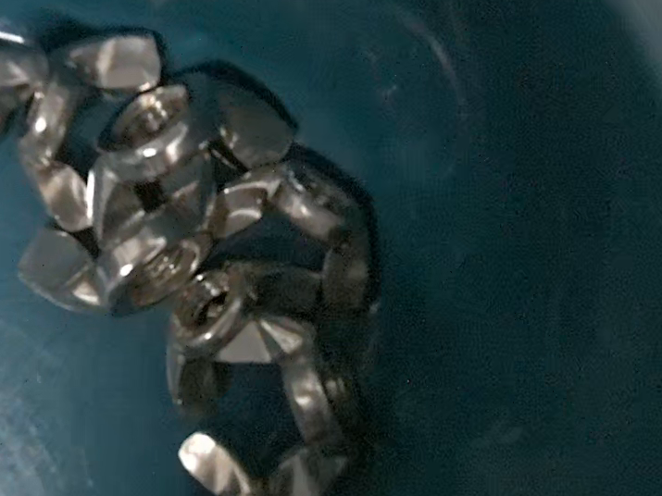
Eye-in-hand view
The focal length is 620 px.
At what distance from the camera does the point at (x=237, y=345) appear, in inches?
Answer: It's roughly 4.2 in from the lens.
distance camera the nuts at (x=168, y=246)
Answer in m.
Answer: The depth is 0.100 m.
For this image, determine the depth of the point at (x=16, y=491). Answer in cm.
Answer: About 10.4 cm.
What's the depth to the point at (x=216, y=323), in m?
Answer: It's 0.105 m away.
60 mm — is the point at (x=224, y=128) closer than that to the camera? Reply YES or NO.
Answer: NO
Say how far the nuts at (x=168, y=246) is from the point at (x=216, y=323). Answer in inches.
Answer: Straight line: 0.6 in.
